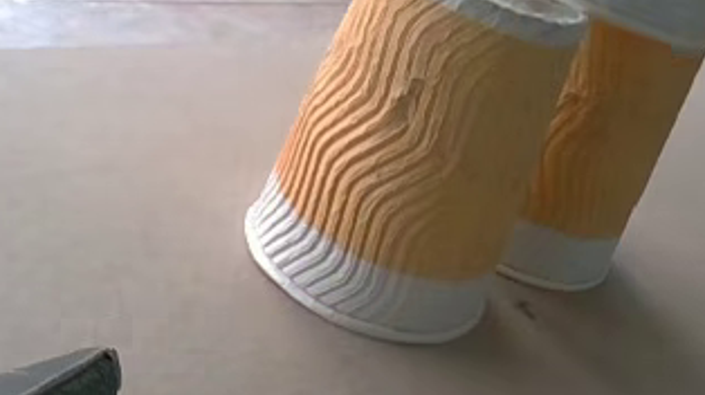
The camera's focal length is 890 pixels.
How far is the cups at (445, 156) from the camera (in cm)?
22.5
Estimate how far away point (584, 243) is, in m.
0.279
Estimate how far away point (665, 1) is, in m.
0.238
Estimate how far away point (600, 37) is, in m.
0.247
